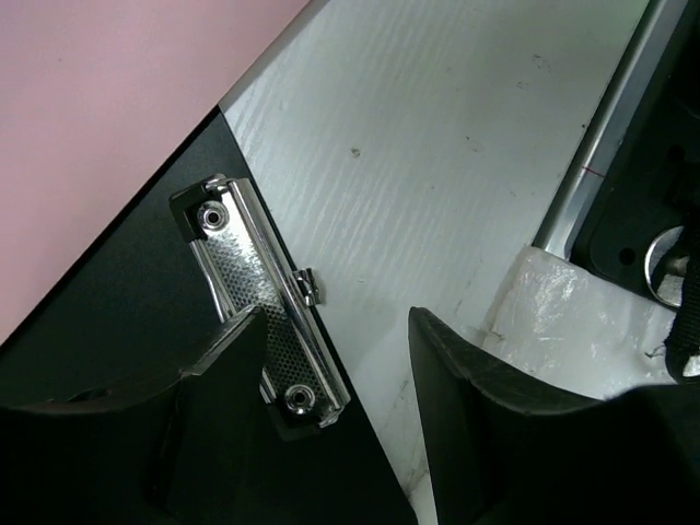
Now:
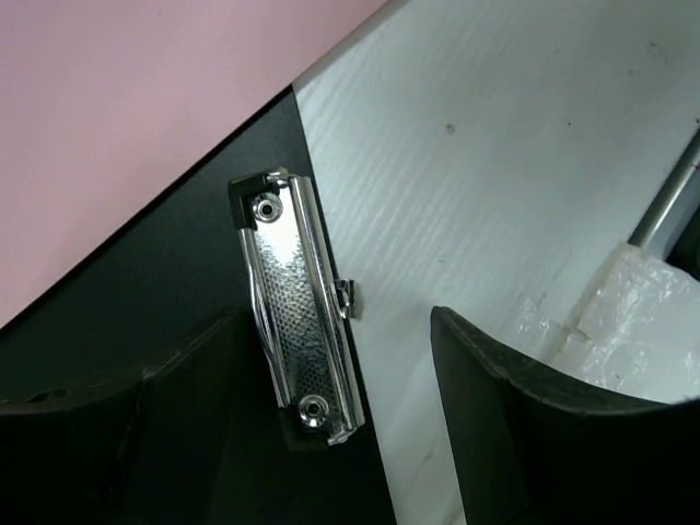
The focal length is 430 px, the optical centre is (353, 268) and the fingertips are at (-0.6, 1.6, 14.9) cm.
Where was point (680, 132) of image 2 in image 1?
[569, 138]
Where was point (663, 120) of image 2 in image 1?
[553, 128]
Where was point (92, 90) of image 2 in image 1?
out of view
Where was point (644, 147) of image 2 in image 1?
[539, 154]
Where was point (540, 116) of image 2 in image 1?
[440, 133]
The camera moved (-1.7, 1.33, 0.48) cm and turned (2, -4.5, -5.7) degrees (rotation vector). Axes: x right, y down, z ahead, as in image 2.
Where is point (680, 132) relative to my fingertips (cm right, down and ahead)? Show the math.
In image 1: (569, 138)
Lens distortion: small
With the camera's turn undone = (569, 138) rotated by (-2, 4.5, 5.7) degrees = (623, 173)
Shift in x = 623 − 680 = -57 px
Pixels from centre = 623 − 353 = 270 px
Depth = (focal length × move right − pixels from centre × move ahead) / shift = (430 × (-1.7) − 270 × 0.48) / (-57) = (-731 − 129.6) / (-57) = -860.6 / (-57) = 15.1 cm
Right of the camera ≈ 11.7 cm
Down from the camera ≈ -4.8 cm
From the fingertips = (right, down, depth) − fingertips = (11.7, -4.8, 15.1) − (-0.6, 1.6, 14.9) = (12.3, -6.4, 0.2) cm
If I closed now, would that point be between the fingertips? no
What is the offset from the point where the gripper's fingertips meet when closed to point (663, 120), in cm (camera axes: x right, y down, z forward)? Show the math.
In image 1: (553, 128)
Lens distortion: small
With the camera's turn undone = (553, 128) rotated by (-2, 4.5, 5.7) degrees = (606, 162)
Shift in x = 606 − 663 = -57 px
Pixels from centre = 606 − 353 = 253 px
Depth = (focal length × move right − pixels from centre × move ahead) / shift = (430 × (-1.7) − 253 × 0.48) / (-57) = (-731 − 121.44) / (-57) = -852.44 / (-57) = 15.0 cm
Right of the camera ≈ 11.0 cm
Down from the camera ≈ -5.2 cm
From the fingertips = (right, down, depth) − fingertips = (11.0, -5.2, 15.0) − (-0.6, 1.6, 14.9) = (11.6, -6.8, 0.1) cm
If I closed now, would that point be between the fingertips? no
